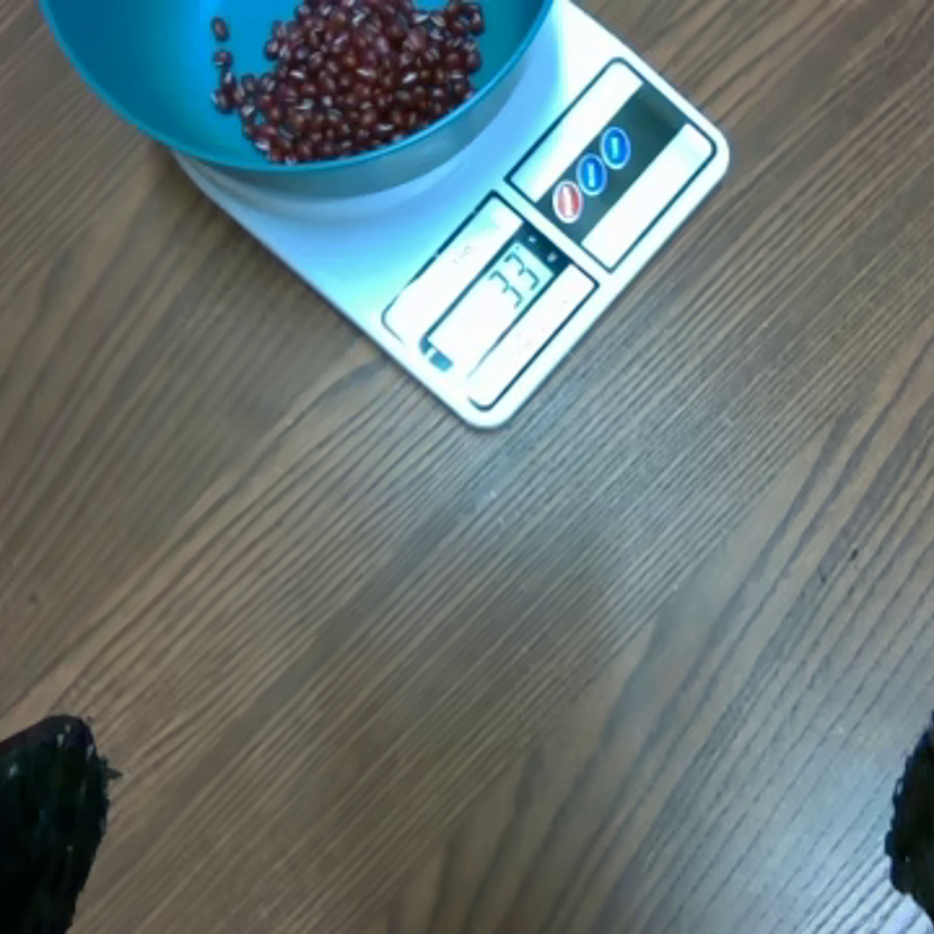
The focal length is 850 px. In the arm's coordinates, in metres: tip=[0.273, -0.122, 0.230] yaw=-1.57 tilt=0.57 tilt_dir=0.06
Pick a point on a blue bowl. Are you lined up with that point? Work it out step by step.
Blue bowl: pixel (138, 42)
Going straight down, the gripper lands at: (536, 626)
Gap right in the picture: about -0.138 m
Gap up in the picture: about 0.203 m
Picture right, in the arm's axes = (cos(yaw), sin(yaw)) = (cos(-1.57), sin(-1.57)) = (0.001, -1.000)
Picture up, in the arm's axes = (-sin(yaw), cos(yaw)) = (1.000, 0.001)
Move = gap right * picture right + gap up * picture up = -0.138 * (0.001, -1.000) + 0.203 * (1.000, 0.001) = (0.203, 0.138) m
Goal = tip + move = (0.273, -0.122) + (0.203, 0.138) = (0.476, 0.016) m
Distance to move = sqrt(0.203^2 + 0.138^2) = 0.245 m
Lined up (within 0.02 m)? 0.245 >= 0.02, so no
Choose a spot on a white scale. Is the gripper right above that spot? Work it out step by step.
White scale: pixel (473, 263)
Going straight down, the gripper lands at: (536, 626)
Gap right in the picture: about -0.024 m
Gap up in the picture: about 0.138 m
Picture right, in the arm's axes = (cos(yaw), sin(yaw)) = (cos(-1.57), sin(-1.57)) = (0.001, -1.000)
Picture up, in the arm's axes = (-sin(yaw), cos(yaw)) = (1.000, 0.001)
Move = gap right * picture right + gap up * picture up = -0.024 * (0.001, -1.000) + 0.138 * (1.000, 0.001) = (0.138, 0.024) m
Goal = tip + move = (0.273, -0.122) + (0.138, 0.024) = (0.411, -0.098) m
Distance to move = sqrt(0.138^2 + 0.024^2) = 0.140 m
Lined up (within 0.02 m)? 0.140 >= 0.02, so no
